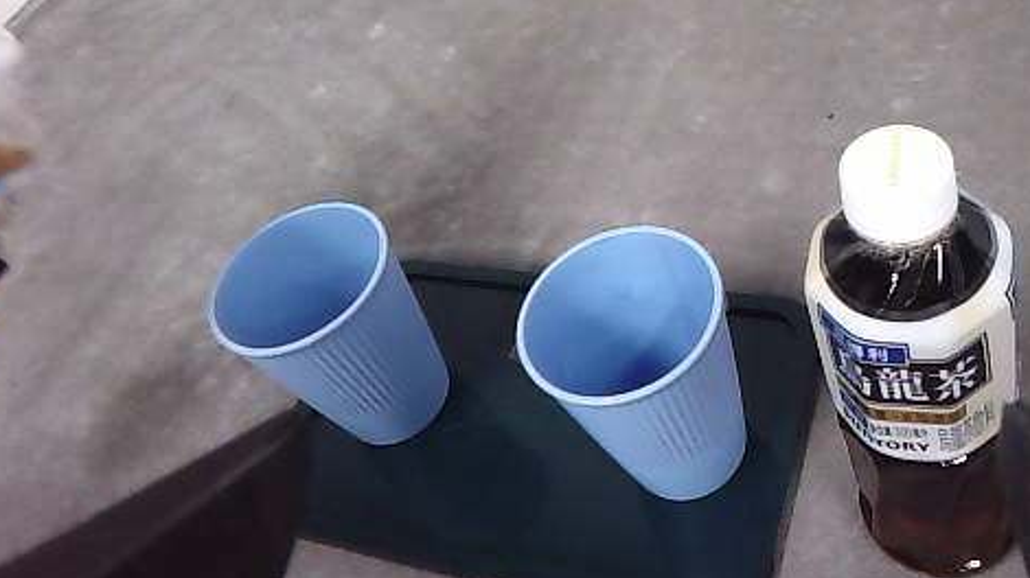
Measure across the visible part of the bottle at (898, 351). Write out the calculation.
Real size ≈ 5.6 cm
Endpoints: (820, 353), (1015, 349)
Size in the image = √((1015 − 820)² + (353 − 349)²) = 195 px
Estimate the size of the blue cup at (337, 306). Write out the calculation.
Real size ≈ 11.7 cm
Endpoints: (246, 243), (448, 384)
Size in the image = √((448 − 246)² + (384 − 243)²) = 246 px
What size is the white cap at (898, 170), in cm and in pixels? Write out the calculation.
Real size ≈ 3.2 cm
Endpoints: (898, 125), (898, 244)
Size in the image = 244 − 125 = 119 px
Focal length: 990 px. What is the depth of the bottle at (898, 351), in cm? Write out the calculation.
Distance from the camera = focal length × real size / size in the image = 990 × 5.6 / 195 = 28.4 cm
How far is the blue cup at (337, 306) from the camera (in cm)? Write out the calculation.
Distance from the camera = focal length × real size / size in the image = 990 × 11.7 / 246 = 47.1 cm
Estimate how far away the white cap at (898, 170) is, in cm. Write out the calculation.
Distance from the camera = focal length × real size / size in the image = 990 × 3.2 / 119 = 26.6 cm
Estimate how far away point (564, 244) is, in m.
0.55
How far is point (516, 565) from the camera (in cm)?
42.9
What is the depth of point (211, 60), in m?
0.76
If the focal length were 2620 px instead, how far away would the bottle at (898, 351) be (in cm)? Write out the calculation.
Distance from the camera = focal length × real size / size in the image = 2620 × 5.6 / 195 = 75.2 cm
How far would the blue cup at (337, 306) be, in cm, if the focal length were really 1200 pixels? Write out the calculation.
Distance from the camera = focal length × real size / size in the image = 1200 × 11.7 / 246 = 57.1 cm
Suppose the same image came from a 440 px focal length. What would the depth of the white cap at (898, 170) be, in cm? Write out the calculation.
Distance from the camera = focal length × real size / size in the image = 440 × 3.2 / 119 = 11.8 cm
